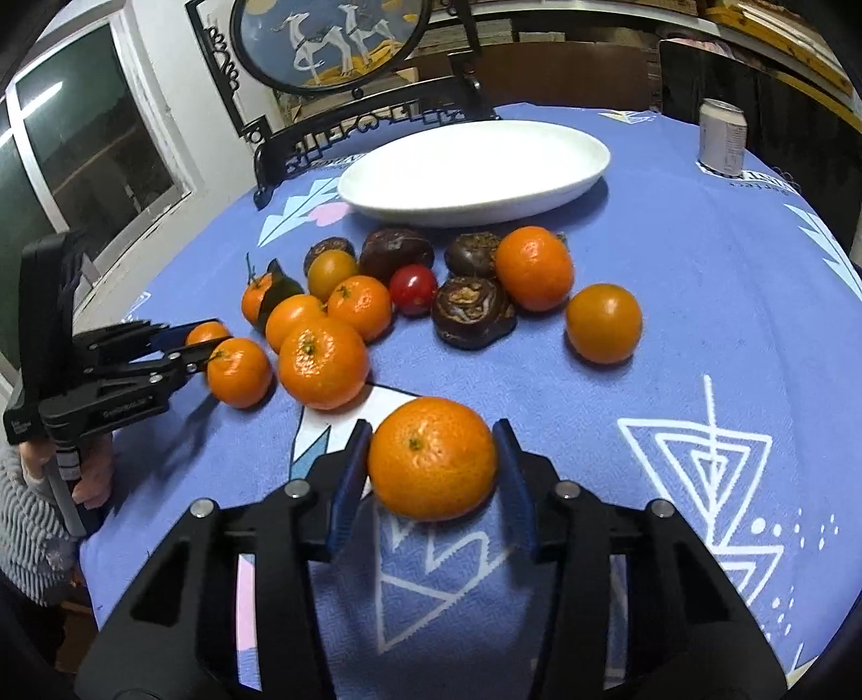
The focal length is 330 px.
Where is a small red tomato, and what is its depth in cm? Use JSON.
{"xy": [413, 289], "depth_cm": 17.8}
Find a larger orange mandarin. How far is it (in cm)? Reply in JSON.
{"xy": [432, 458], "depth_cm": 9.7}
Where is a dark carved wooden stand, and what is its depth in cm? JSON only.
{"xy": [382, 114], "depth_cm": 42.5}
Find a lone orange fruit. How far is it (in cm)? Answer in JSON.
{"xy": [603, 322], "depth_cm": 12.7}
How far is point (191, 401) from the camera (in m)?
0.192
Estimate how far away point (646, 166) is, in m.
0.268
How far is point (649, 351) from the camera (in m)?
0.139
